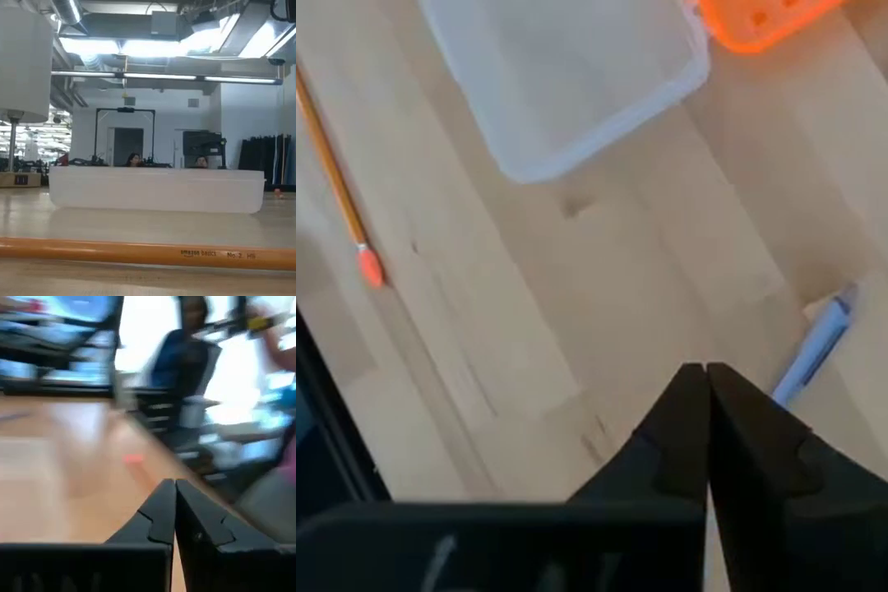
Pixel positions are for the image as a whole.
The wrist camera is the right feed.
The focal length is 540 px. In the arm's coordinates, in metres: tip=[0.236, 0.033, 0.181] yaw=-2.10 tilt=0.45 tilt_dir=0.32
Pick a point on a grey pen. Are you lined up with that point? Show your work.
Grey pen: at (814, 347)
Where the gripper would land: (797, 309)
Offset right in the picture ≈ 0.009 m
Offset up in the picture ≈ -0.020 m
Picture right, in the arm's axes = (cos(yaw), sin(yaw)) = (cos(-2.10), sin(-2.10)) = (-0.505, -0.863)
Picture up, in the arm's axes = (-sin(yaw), cos(yaw)) = (0.863, -0.505)
Move = offset right · picture right + offset up · picture up = 0.009 · (-0.505, -0.863) + (-0.020) · (0.863, -0.505) = (-0.022, 0.002) m
Target = tip + move = (0.236, 0.033) + (-0.022, 0.002) = (0.214, 0.035) m
Length of the move = √((-0.022)² + 0.002²) = 0.022 m
Lined up (within 0.02 m)? 0.022 ≥ 0.02, so no
